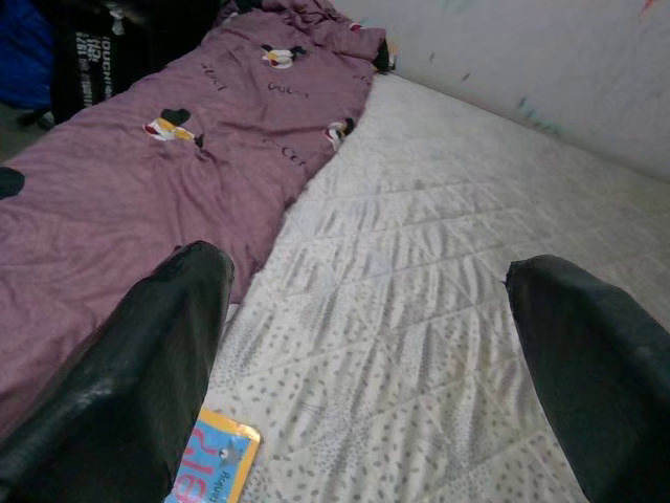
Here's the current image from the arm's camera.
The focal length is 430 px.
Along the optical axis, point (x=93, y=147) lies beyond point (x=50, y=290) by two hundred twenty-two millimetres.
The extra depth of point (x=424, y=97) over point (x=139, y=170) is five hundred fifty-nine millimetres.
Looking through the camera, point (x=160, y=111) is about seven hundred sixty-nine millimetres away.
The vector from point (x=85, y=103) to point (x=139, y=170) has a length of seven hundred nine millimetres.
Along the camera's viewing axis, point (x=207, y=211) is six hundred ten millimetres out.
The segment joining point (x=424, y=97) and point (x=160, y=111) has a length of seven hundred forty-one millimetres.
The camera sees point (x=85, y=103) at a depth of one thousand one hundred sixty-eight millimetres.
